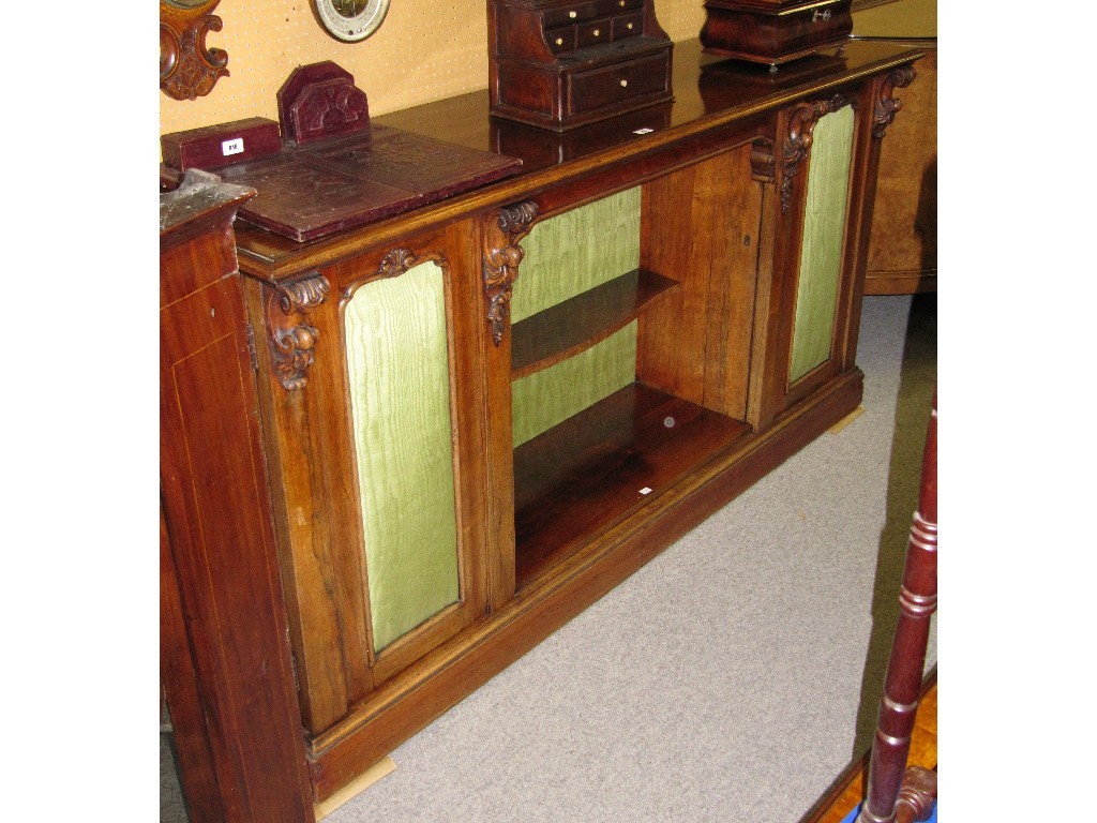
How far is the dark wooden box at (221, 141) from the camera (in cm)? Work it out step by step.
Edges: (162, 157), (280, 135)
Physical size ~ 23.8 cm
Apparent size = sqrt((280 - 162)**2 + (157 - 135)**2) = 120 px
Focal length ~ 1120 px
Depth = focal length * physical size / apparent size = 1120 * 23.8 / 120 = 222.1 cm
